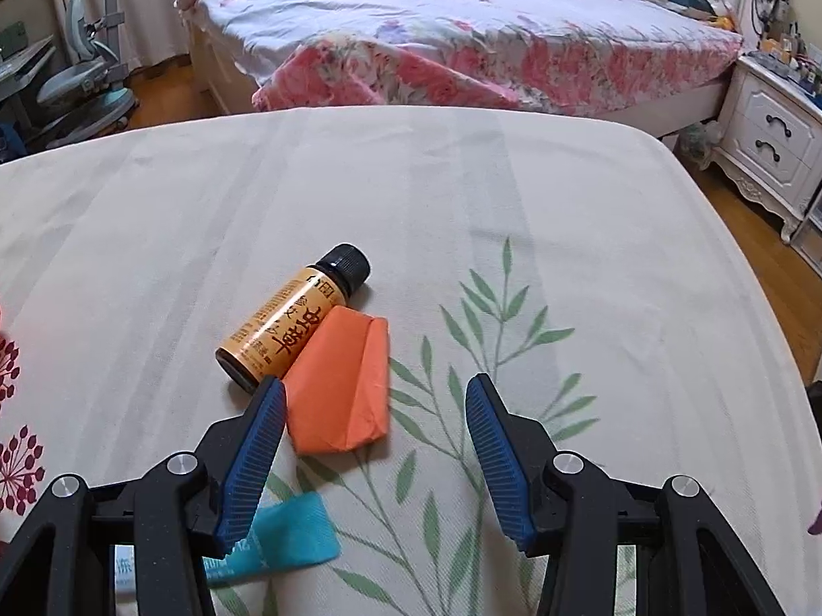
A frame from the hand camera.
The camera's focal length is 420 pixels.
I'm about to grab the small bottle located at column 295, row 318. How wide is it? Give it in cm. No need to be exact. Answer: about 2 centimetres
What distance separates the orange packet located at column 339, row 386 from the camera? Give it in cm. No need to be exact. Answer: about 14 centimetres
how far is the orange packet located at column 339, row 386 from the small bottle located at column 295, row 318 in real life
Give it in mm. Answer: about 31 millimetres
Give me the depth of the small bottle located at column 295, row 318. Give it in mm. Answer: about 150 millimetres
